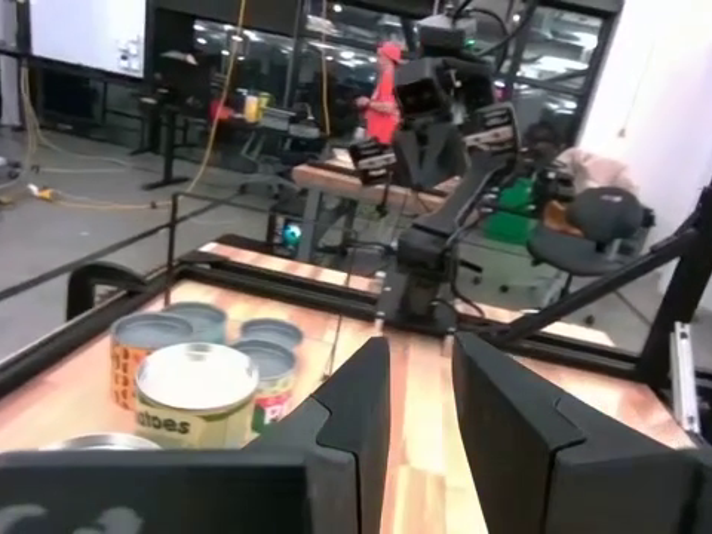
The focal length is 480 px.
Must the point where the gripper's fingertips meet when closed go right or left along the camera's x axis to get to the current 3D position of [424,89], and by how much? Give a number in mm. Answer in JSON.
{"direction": "right", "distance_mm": 57}

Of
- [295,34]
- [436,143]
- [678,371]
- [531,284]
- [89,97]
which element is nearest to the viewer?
[436,143]

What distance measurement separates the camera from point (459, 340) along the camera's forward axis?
0.334 feet

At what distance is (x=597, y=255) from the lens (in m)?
2.64

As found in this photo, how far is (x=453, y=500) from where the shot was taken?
0.41 metres

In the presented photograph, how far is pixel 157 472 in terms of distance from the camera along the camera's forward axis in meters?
0.04

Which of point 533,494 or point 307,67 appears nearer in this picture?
point 533,494

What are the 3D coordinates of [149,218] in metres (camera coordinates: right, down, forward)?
(-1.529, -0.357, 3.618)

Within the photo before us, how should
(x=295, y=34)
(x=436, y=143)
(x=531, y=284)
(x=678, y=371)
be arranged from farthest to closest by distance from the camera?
(x=295, y=34)
(x=531, y=284)
(x=678, y=371)
(x=436, y=143)

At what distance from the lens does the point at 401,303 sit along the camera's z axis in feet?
2.43

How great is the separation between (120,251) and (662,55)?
4.22m

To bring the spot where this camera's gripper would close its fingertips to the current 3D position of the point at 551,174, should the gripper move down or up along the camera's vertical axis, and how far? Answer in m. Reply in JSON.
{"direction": "up", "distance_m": 0.406}

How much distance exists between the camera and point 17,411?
1.375 feet

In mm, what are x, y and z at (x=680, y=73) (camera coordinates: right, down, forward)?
(2529, -1510, 3619)

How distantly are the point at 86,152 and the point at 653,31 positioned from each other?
5.19 meters

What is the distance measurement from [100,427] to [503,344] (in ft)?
1.80

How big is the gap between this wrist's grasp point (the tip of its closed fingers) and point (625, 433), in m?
0.05

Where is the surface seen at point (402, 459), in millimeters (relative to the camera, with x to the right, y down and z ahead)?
(45, 182, 451)

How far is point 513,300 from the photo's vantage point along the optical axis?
10.580 ft

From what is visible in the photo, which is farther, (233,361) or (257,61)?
(257,61)

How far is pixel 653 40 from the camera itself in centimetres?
370.7

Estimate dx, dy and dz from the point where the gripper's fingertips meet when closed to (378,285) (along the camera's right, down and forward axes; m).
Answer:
(0.027, 0.013, 0.740)

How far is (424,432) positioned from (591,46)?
15.155 ft

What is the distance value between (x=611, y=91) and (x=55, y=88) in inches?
202.34

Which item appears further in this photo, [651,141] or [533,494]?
[651,141]

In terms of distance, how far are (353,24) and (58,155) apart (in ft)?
9.85

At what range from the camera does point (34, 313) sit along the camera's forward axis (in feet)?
7.05
